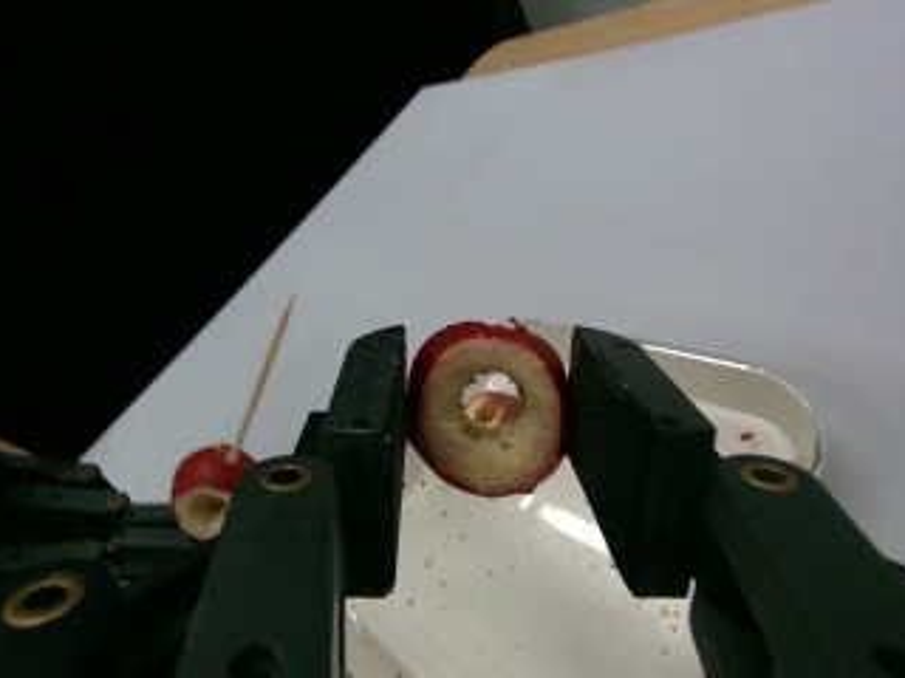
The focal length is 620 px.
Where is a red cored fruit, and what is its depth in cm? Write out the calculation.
Location: (496, 357)
Endpoints: (486, 323), (486, 495)
Size in the image = 495 - 323 = 172 px
True size ≈ 2.6 cm
Depth = focal length · true size / size in the image = 620 · 2.6 / 172 = 9.4 cm
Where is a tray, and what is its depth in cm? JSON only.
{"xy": [507, 603], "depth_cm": 20.3}
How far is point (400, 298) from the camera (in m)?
0.386
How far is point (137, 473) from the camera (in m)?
0.441
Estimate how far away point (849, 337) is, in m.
0.195
